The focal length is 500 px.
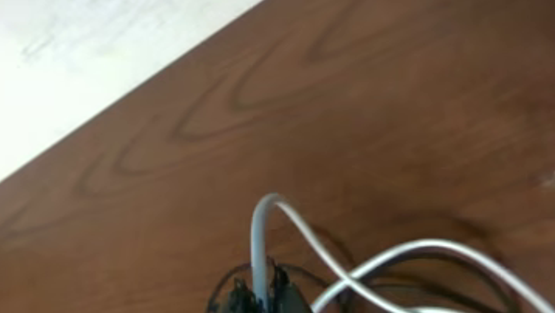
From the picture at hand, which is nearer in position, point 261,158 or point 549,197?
point 549,197

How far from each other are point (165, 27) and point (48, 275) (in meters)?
0.386

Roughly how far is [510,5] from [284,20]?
230 millimetres

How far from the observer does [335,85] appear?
496mm

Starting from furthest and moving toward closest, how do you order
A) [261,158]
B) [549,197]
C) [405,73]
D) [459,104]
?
[261,158], [405,73], [459,104], [549,197]

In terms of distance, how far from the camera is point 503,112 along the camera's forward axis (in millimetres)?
400

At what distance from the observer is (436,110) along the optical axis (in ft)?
1.415

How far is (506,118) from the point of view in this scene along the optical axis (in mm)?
397

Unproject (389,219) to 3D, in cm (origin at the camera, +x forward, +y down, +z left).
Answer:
(43.1, 5.3, -9.4)

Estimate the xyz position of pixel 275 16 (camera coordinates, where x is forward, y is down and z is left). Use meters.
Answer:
(0.565, -0.158, 0.003)

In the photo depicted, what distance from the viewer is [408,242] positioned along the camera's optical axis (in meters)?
0.416

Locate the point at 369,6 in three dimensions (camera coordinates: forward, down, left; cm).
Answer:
(49.6, -14.7, -9.0)

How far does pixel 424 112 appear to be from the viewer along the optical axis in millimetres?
438

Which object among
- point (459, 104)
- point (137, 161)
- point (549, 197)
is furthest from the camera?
point (137, 161)

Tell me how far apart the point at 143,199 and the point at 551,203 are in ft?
1.439

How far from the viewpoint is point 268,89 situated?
1.784 ft

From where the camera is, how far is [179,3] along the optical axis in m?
0.560

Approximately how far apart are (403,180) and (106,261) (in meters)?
0.393

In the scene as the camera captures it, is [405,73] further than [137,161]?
No

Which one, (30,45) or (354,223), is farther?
(30,45)

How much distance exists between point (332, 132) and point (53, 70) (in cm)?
37.0

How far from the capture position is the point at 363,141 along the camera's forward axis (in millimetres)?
463

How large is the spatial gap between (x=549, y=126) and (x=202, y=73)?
38.2cm
